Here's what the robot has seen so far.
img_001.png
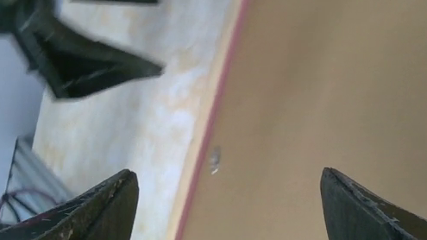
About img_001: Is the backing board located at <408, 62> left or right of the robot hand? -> Right
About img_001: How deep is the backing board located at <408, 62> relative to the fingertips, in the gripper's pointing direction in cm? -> 11.1 cm
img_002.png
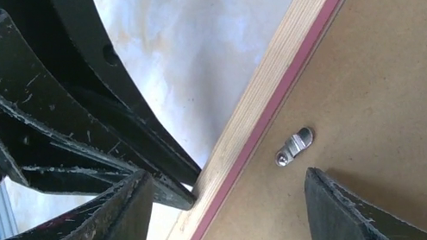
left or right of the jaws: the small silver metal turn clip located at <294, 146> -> Right
